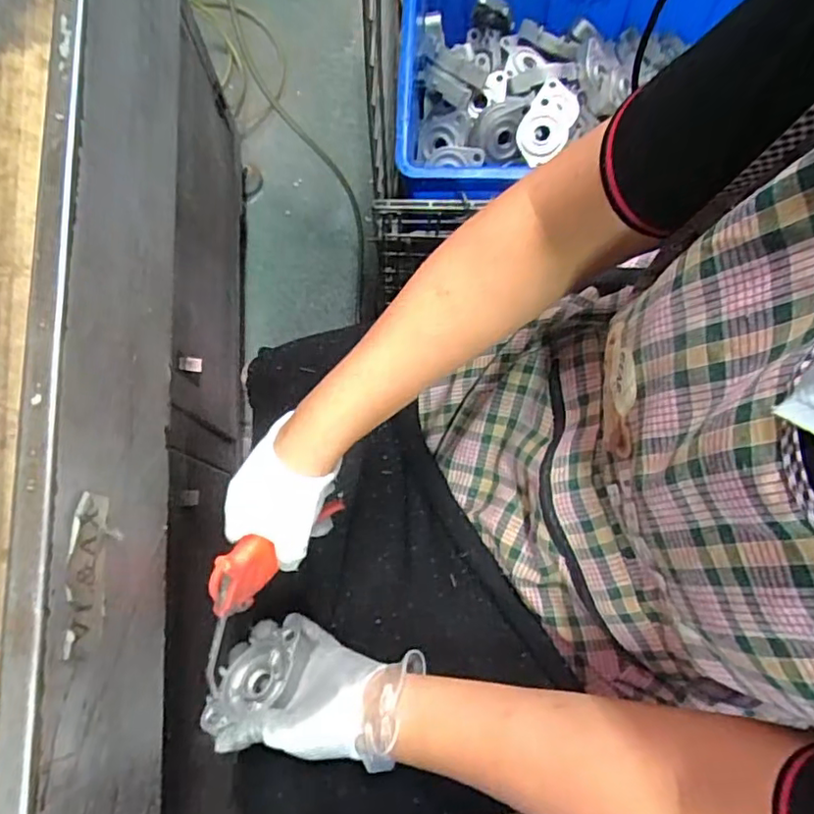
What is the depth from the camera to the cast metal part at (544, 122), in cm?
81.7
